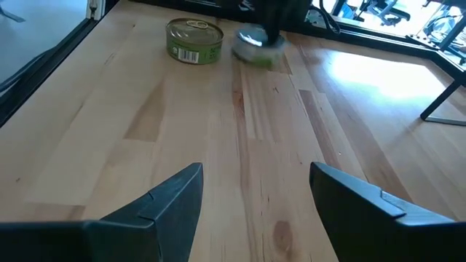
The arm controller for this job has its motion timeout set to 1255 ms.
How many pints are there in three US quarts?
There are six US pints in three US quarts.

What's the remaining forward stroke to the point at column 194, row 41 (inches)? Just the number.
10.1

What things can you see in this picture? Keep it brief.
Two short cans, a wooden tabletop, dark gripper fingers, a black frame

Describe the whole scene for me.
Two dark gripper fingers reach in from the bottom of the view over a light wooden surface. Toward the far side are two short cans, one with a green label and the other blurry with something dark above it. A black frame runs along the edges, and bright light reflects off the wood on the right.

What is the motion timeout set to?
The motion timeout is set to 1255 ms.

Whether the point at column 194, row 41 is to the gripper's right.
No.

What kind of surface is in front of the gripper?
A wooden tabletop made of light and darker strips

